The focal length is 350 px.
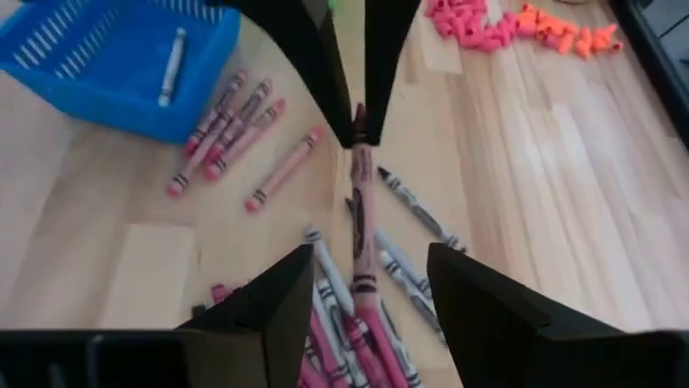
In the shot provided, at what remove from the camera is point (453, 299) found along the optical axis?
8.6 centimetres

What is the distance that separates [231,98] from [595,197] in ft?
1.089

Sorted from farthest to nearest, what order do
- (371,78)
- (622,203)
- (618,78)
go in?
(618,78) > (622,203) > (371,78)

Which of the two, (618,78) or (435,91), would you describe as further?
(618,78)

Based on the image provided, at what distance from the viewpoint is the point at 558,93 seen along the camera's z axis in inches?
14.64

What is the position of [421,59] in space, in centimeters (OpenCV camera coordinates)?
(7.9, -13.7, 35.0)

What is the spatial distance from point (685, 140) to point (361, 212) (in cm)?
43.9

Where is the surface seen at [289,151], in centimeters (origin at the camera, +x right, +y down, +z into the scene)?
(-4.2, -3.5, 27.3)

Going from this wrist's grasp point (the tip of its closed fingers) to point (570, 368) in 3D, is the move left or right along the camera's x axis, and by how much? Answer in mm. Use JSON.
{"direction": "right", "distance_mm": 22}

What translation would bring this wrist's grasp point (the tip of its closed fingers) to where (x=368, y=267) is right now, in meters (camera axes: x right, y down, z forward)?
(-0.001, 0.007, 0.018)

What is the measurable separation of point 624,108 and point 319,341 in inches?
16.33

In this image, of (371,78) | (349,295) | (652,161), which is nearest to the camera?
(371,78)

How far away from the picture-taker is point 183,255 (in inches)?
8.77

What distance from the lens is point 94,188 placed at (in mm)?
230

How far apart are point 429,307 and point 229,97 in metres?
0.217

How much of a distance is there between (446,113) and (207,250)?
237 millimetres

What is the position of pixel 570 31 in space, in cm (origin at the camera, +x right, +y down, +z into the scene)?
(26.9, -19.5, 41.0)

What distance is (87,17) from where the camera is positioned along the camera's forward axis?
0.838ft

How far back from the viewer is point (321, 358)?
0.667 ft

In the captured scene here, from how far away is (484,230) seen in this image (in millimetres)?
277

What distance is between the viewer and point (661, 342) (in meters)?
0.037

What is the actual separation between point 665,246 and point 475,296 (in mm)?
348

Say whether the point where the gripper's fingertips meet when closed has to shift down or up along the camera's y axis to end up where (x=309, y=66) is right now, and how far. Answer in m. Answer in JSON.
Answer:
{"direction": "up", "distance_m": 0.064}

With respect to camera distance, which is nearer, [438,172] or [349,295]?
[349,295]

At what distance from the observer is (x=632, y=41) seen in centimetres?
43.8

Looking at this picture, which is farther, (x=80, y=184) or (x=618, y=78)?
(x=618, y=78)

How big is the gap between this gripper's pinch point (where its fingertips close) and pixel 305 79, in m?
0.068
